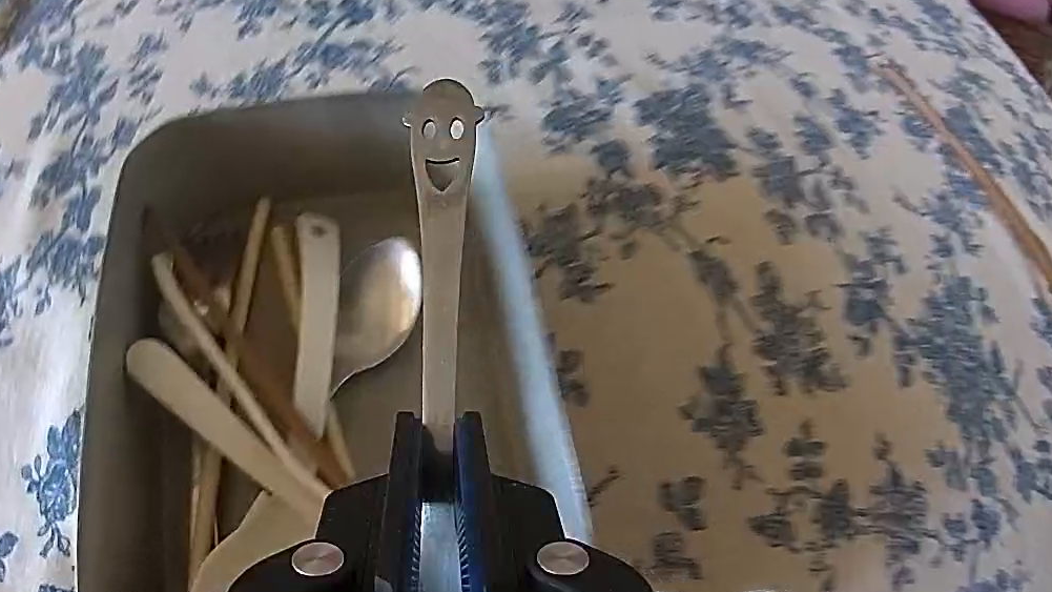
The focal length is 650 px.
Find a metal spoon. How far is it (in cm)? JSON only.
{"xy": [377, 298], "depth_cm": 20.8}
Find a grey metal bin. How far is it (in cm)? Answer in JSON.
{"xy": [104, 292], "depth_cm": 16.9}
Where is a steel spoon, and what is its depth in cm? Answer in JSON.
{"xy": [442, 229], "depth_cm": 12.6}
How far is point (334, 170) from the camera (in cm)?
23.9
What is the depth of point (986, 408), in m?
0.21
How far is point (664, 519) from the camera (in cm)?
19.0
